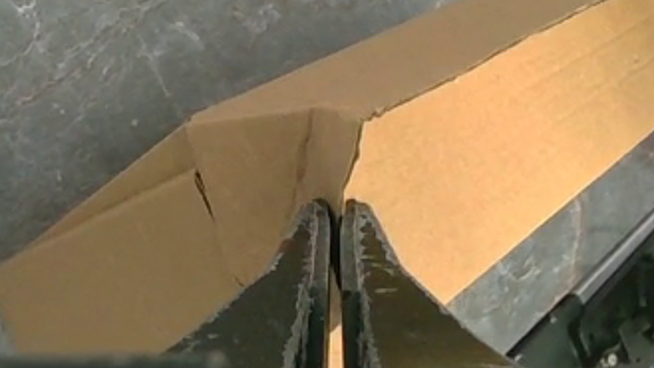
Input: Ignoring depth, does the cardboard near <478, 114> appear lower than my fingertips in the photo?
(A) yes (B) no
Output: B
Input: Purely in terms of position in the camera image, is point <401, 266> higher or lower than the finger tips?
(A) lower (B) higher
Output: A
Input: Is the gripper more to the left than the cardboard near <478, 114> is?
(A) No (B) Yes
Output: B
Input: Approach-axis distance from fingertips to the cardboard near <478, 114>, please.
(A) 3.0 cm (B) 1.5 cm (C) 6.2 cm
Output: C
